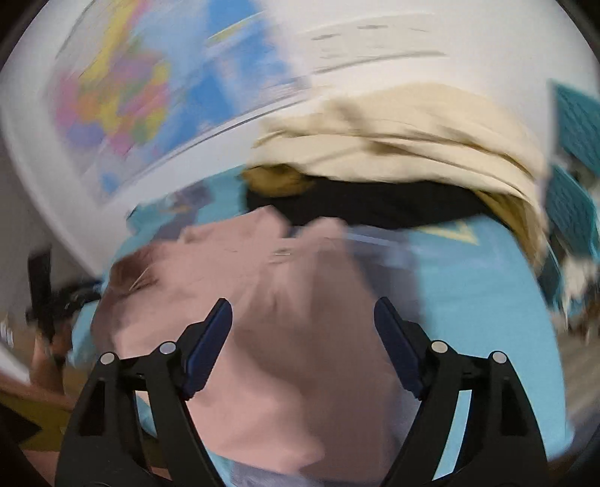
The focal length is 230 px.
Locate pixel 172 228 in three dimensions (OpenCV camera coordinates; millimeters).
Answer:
(-321, -35, 525)

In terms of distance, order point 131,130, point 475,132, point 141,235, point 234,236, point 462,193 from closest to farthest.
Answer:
1. point 475,132
2. point 462,193
3. point 234,236
4. point 131,130
5. point 141,235

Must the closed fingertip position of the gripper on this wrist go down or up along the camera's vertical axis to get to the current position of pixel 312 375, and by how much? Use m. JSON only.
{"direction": "down", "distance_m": 0.075}

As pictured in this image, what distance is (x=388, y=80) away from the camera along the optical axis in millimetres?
320

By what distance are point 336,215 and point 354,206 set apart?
0.090ft

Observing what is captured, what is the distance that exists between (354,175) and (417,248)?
0.12 meters

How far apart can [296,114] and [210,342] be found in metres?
0.45

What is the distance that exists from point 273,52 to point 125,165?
560 millimetres

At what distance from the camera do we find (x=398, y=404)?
0.14 metres

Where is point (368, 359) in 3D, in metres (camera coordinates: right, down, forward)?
(0.056, 0.096, 0.168)

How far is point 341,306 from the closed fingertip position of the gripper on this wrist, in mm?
88

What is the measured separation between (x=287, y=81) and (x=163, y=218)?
0.52 m

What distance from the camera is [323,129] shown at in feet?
0.99

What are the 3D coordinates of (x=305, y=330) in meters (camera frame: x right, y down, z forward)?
(0.005, 0.080, 0.202)

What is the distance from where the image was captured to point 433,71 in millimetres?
281

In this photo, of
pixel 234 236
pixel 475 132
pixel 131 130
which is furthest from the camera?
pixel 131 130

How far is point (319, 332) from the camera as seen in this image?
19.6 cm

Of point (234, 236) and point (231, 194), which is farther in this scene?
point (231, 194)

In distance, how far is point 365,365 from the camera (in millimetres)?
165

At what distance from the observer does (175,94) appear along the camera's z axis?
396mm

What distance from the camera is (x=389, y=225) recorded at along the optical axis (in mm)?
278

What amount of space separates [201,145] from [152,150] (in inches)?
6.64

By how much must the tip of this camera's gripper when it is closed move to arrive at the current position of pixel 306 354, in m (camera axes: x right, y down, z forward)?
(0.005, 0.061, 0.056)

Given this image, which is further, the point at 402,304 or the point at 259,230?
the point at 259,230

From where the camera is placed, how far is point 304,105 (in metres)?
0.40

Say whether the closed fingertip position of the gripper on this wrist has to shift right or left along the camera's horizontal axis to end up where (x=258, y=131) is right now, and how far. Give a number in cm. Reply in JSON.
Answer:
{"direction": "left", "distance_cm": 9.0}
